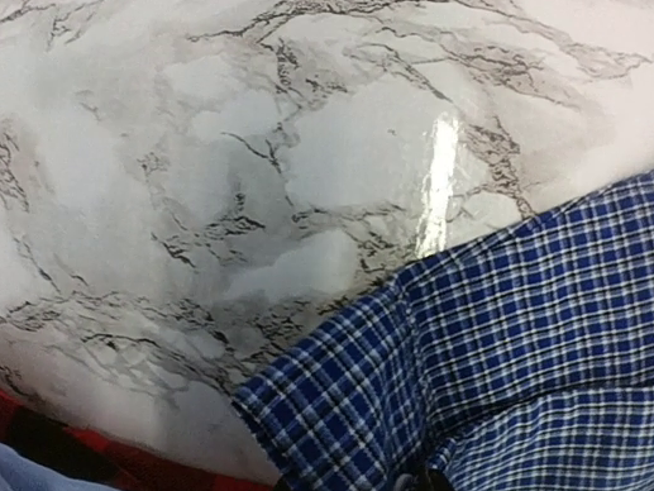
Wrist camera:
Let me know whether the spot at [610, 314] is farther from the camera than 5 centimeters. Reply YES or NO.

YES

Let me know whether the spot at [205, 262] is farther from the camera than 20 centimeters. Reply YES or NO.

NO

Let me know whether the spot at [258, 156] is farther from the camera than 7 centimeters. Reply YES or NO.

YES

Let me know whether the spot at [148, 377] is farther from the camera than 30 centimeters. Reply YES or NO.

NO

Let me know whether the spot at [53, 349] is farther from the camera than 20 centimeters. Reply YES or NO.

NO

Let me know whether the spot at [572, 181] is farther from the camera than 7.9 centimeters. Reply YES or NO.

YES

